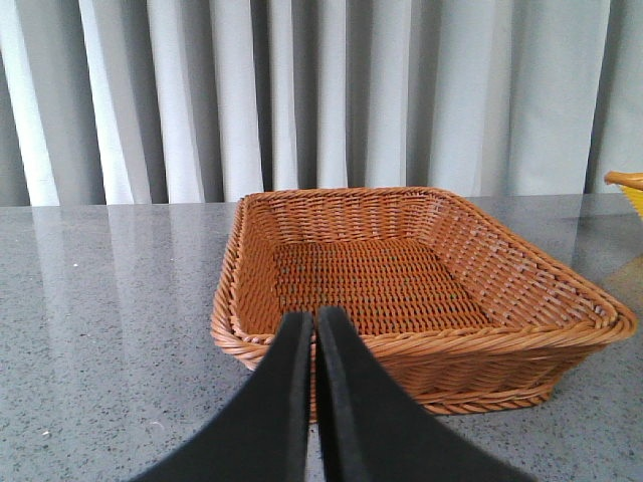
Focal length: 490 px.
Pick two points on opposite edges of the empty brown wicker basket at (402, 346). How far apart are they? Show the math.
Real size ≈ 25.9 cm
Opposite edges: (227, 250), (611, 343)
Size in the image = √((611 - 227)² + (343 - 250)²) = 395 px
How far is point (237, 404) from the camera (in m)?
0.075
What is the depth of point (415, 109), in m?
0.739
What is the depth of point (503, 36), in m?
0.689
